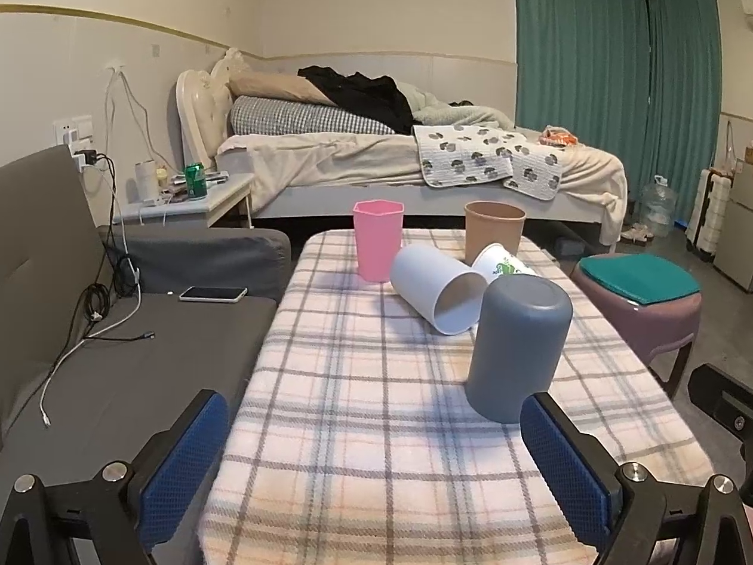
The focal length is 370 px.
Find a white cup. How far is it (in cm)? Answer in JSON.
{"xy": [435, 292], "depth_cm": 34.1}
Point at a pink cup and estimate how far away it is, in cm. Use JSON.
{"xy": [378, 239], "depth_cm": 44.4}
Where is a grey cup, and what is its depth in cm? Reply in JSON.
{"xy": [518, 349], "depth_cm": 23.2}
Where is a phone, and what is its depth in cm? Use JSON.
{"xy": [214, 293], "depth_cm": 82.7}
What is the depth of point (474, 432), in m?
0.256
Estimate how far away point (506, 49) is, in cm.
242.7
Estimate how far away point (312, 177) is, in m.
1.476
